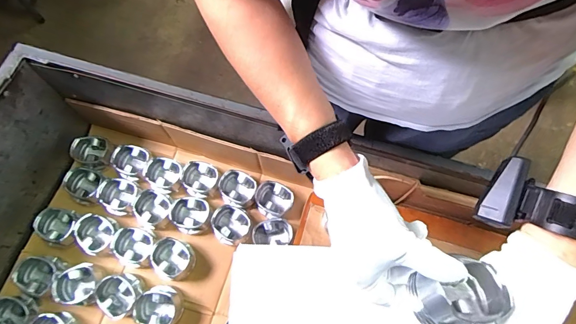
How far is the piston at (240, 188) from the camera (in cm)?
72.3
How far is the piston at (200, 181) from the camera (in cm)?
72.7
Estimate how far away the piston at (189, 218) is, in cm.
69.9
